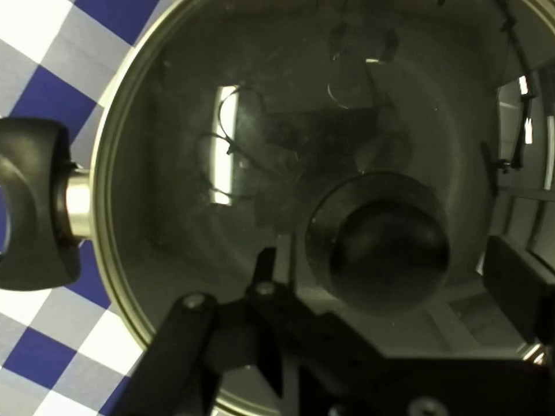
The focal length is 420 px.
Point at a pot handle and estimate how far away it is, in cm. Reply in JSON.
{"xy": [19, 145], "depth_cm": 18.6}
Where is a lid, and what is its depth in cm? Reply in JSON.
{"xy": [327, 125], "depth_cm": 28.1}
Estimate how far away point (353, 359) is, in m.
0.09
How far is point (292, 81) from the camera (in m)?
0.27
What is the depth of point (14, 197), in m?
0.19
